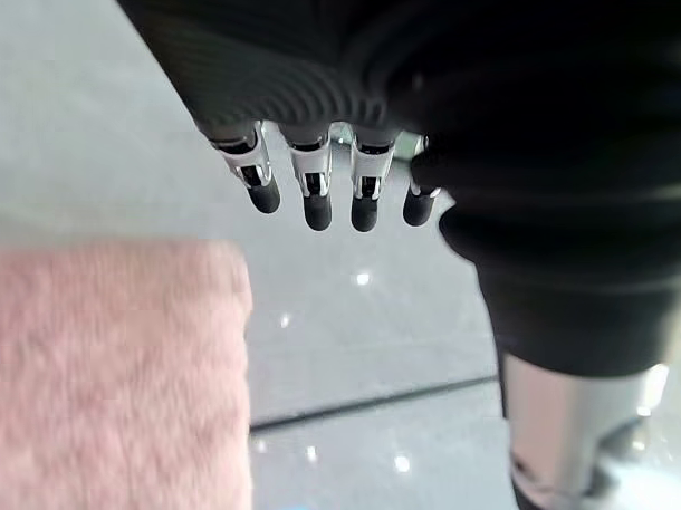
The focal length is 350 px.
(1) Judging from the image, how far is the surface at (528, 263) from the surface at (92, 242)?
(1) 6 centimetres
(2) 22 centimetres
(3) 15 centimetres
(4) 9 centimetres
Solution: 2
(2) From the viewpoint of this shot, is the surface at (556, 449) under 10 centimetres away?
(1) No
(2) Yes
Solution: 2
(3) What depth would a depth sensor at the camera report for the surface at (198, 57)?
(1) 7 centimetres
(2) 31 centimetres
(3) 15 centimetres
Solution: 1
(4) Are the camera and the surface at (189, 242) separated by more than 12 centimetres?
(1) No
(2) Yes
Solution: 2
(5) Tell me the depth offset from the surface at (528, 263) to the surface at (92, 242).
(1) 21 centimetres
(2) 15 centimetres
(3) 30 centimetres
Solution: 2
